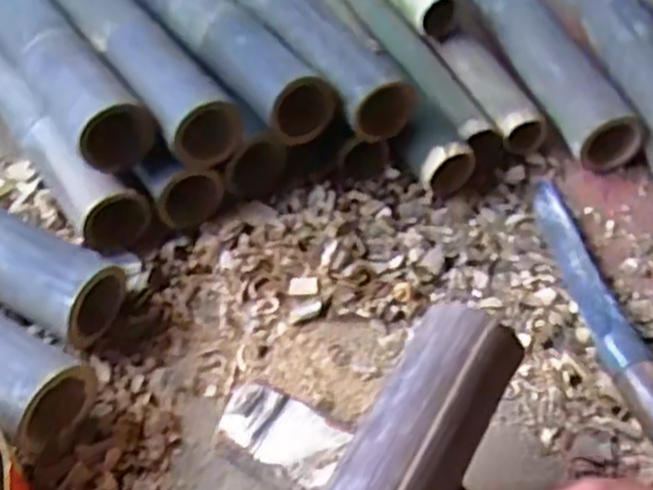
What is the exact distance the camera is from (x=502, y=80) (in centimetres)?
80.8

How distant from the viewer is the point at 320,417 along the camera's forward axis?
558 millimetres

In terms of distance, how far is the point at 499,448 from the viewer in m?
0.60

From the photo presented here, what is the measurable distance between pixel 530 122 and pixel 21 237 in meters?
0.51

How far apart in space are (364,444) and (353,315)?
212 millimetres

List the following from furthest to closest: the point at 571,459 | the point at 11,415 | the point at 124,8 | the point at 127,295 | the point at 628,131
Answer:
the point at 124,8 > the point at 628,131 > the point at 127,295 > the point at 571,459 > the point at 11,415

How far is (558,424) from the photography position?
0.62 meters

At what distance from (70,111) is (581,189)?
1.663ft

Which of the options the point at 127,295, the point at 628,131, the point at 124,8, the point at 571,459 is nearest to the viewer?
the point at 571,459

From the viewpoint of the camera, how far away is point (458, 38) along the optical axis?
2.764ft

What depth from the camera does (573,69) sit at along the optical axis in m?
0.77

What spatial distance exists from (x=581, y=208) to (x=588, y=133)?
0.245 feet

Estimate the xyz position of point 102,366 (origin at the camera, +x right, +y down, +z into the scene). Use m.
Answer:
(-0.192, 0.104, 0.641)

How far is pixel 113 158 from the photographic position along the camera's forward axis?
27.11 inches

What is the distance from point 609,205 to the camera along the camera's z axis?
758 millimetres

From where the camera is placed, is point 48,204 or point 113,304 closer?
point 113,304

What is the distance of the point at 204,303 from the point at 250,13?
1.087 ft

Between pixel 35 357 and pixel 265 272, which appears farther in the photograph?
pixel 265 272

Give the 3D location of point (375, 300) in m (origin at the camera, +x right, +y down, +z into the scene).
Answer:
(0.044, 0.050, 0.684)

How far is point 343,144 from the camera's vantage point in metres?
0.73

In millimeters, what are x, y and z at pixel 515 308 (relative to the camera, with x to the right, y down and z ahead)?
(171, 57, 681)

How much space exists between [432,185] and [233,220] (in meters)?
0.20

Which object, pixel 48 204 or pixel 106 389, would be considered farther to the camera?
pixel 48 204
